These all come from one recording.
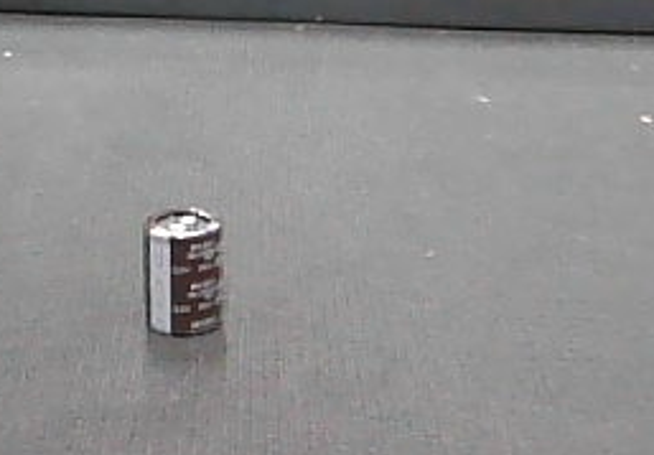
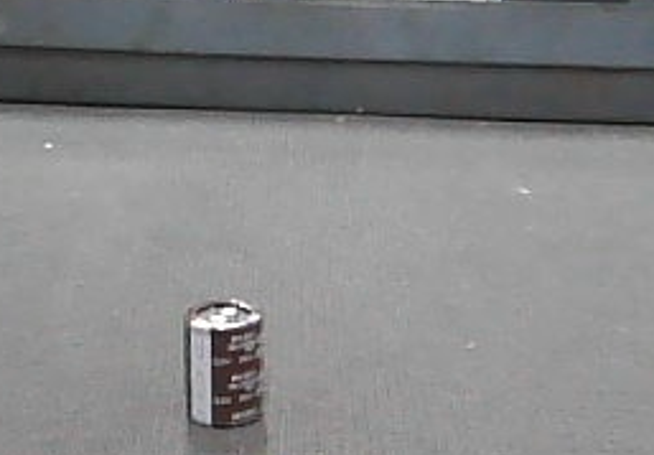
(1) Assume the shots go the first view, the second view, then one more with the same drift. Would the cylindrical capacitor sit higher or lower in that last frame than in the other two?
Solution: lower
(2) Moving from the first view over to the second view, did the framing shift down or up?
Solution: up
